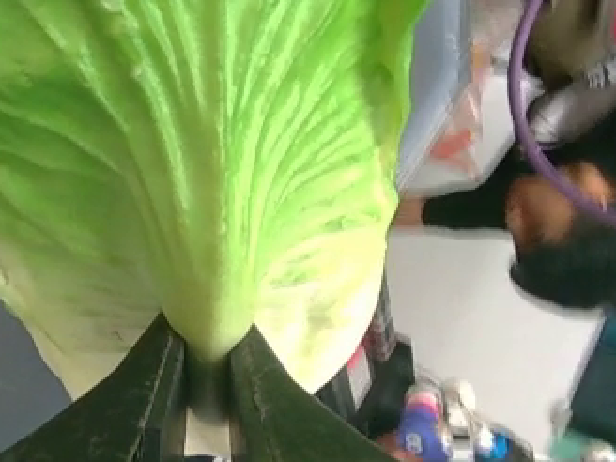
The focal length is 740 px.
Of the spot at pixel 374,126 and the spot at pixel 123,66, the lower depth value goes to the spot at pixel 123,66.
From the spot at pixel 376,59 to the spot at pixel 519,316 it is 2.285 m.
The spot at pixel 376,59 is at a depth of 0.153 m.
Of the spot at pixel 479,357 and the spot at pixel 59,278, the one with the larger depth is the spot at pixel 479,357.
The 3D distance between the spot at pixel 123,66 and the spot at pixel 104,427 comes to 0.064 m.
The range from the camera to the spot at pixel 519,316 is 2.332 m.
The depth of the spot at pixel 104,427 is 0.083 m.
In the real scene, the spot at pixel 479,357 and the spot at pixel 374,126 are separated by 2.241 m, point to point.
